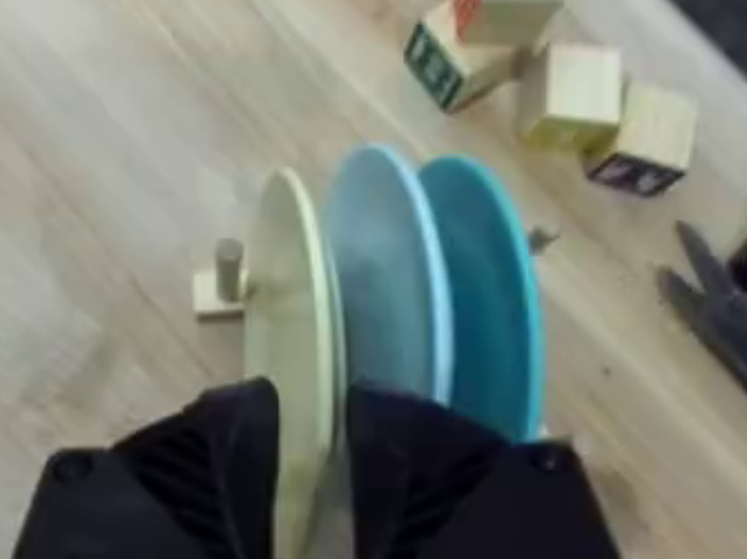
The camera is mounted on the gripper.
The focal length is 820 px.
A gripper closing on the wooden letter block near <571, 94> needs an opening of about 38 mm.
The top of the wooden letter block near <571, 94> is 31 mm above the table.
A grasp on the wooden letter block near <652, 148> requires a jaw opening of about 29 mm.
